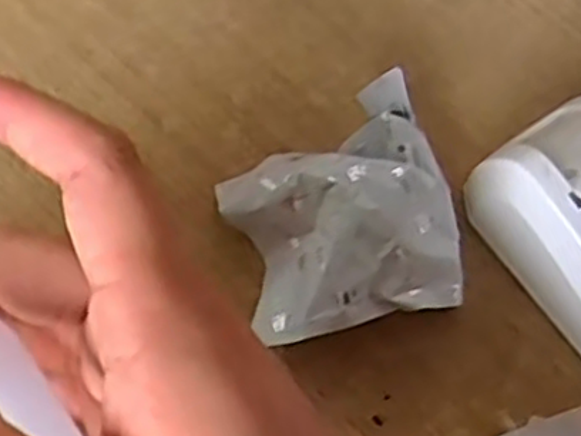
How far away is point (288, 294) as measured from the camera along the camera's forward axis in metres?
0.308

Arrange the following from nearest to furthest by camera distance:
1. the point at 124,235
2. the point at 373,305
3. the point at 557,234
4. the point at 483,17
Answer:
1. the point at 124,235
2. the point at 557,234
3. the point at 373,305
4. the point at 483,17

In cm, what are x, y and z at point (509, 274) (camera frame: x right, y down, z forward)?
(8.0, 2.1, 31.4)

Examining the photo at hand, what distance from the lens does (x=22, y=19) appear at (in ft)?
1.245

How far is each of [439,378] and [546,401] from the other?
1.52 inches

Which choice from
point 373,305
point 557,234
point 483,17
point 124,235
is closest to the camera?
point 124,235

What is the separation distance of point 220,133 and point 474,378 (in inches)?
5.43

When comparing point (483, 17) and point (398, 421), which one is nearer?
point (398, 421)

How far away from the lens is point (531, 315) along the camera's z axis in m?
0.309

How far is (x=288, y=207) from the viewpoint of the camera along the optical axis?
314mm

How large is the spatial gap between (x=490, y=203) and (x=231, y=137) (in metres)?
0.110

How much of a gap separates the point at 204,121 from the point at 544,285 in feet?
0.490

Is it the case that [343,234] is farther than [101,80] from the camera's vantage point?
No

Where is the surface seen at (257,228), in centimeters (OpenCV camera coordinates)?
(-1.2, 0.4, 32.0)

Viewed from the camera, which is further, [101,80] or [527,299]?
[101,80]

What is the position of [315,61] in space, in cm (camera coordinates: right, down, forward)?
(1.0, -6.4, 35.6)

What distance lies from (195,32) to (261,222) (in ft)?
0.318

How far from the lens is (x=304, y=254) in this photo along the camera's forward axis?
31.1cm

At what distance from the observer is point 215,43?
1.192 ft

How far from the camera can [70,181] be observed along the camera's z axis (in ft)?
0.686

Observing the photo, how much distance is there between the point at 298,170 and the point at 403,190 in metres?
0.040

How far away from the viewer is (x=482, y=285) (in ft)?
1.037

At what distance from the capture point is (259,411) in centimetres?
19.3
